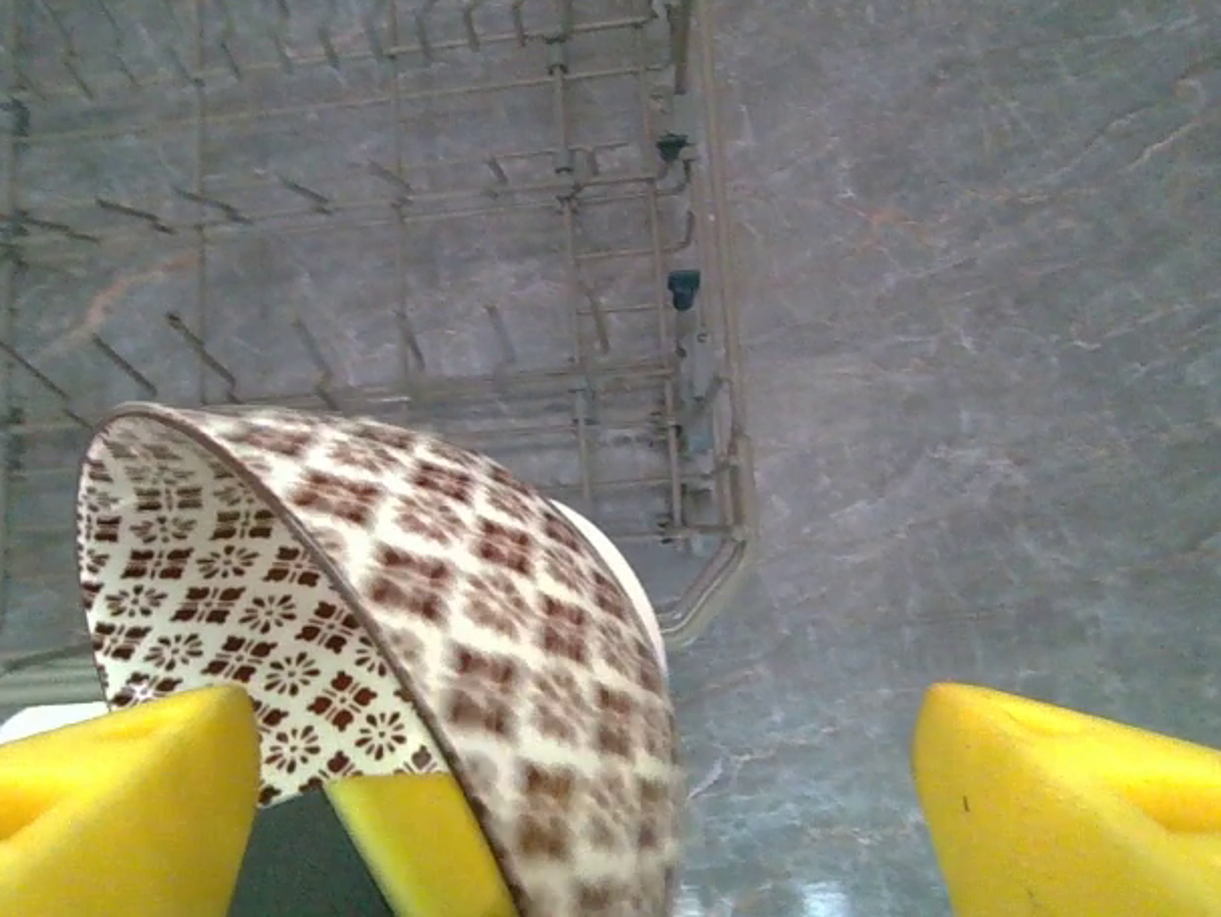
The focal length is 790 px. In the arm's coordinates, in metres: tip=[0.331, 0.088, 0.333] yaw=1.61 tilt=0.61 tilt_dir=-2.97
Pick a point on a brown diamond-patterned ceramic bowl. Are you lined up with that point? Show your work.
Brown diamond-patterned ceramic bowl: pixel (412, 615)
Going straight down, the gripper lands at: (587, 723)
Offset right in the image ≈ -0.014 m
Offset up in the image ≈ 0.015 m
Image right, in the arm's axes = (cos(yaw), sin(yaw)) = (cos(1.61), sin(1.61)) = (-0.039, 0.999)
Image up, in the arm's axes = (-sin(yaw), cos(yaw)) = (-0.999, -0.039)
Move = offset right · image right + offset up · image up = -0.014 · (-0.039, 0.999) + 0.015 · (-0.999, -0.039) = (-0.014, -0.015) m
Target = tip + move = (0.331, 0.088) + (-0.014, -0.015) = (0.317, 0.073) m
Distance to move = √((-0.014)² + (-0.015)²) = 0.021 m
Lined up (within 0.02 m)? 0.021 ≥ 0.02, so no
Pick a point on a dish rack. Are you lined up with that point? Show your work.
Dish rack: pixel (403, 186)
Going straight down, the gripper lands at: (587, 723)
Offset right in the image ≈ -0.132 m
Offset up in the image ≈ 0.224 m
Image right, in the arm's axes = (cos(yaw), sin(yaw)) = (cos(1.61), sin(1.61)) = (-0.039, 0.999)
Image up, in the arm's axes = (-sin(yaw), cos(yaw)) = (-0.999, -0.039)
Move = offset right · image right + offset up · image up = -0.132 · (-0.039, 0.999) + 0.224 · (-0.999, -0.039) = (-0.219, -0.141) m
Target = tip + move = (0.331, 0.088) + (-0.219, -0.141) = (0.112, -0.053) m
Distance to move = √((-0.219)² + (-0.141)²) = 0.260 m
Lined up (within 0.02 m)? 0.260 ≥ 0.02, so no
